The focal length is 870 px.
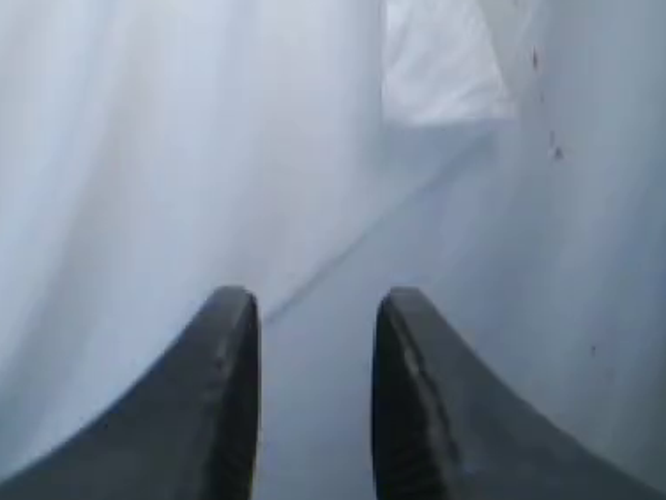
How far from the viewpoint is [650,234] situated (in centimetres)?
114.9

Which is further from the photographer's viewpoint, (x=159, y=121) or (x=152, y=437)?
(x=159, y=121)

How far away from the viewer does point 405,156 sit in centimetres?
108.4

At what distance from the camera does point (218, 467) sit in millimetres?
77

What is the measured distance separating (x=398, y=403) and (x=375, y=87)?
0.970 m

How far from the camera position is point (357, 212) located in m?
1.103

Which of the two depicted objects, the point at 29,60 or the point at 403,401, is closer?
the point at 403,401

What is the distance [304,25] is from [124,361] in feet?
1.646

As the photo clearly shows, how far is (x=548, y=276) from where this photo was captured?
3.839 feet

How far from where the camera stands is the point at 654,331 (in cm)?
120.4

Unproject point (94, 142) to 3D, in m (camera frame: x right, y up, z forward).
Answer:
(-0.280, 0.126, 1.006)

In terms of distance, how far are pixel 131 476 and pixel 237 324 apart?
0.037 m

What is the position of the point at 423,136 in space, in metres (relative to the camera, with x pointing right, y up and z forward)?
(0.112, 0.140, 1.077)

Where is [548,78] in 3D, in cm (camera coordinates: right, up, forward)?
(26.6, 21.2, 107.1)

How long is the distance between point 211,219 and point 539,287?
0.442 meters

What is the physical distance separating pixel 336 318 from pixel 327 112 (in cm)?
28.7

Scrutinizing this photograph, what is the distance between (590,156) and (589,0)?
195 millimetres

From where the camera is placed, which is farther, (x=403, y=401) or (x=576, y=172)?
(x=576, y=172)

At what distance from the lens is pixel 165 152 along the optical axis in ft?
3.410

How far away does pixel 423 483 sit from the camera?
7.3 centimetres

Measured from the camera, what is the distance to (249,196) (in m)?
1.080
